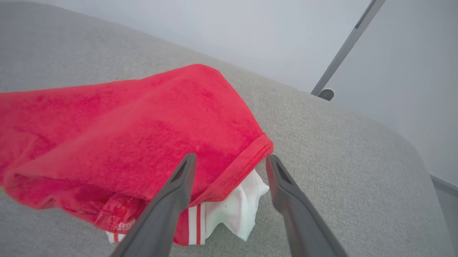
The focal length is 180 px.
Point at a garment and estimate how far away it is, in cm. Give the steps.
Location: (231, 211)
Opposite edges: (188, 241), (258, 200)
Span in pixels = √((258 − 188)² + (241 − 200)²) = 81 px
Actual span ≈ 7.8 cm
Distance = focal length × actual span / span in pixels = 180 × 7.8 / 81 = 17.3 cm
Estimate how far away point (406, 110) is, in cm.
54.1
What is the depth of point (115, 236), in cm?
15.4
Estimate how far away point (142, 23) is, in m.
0.580
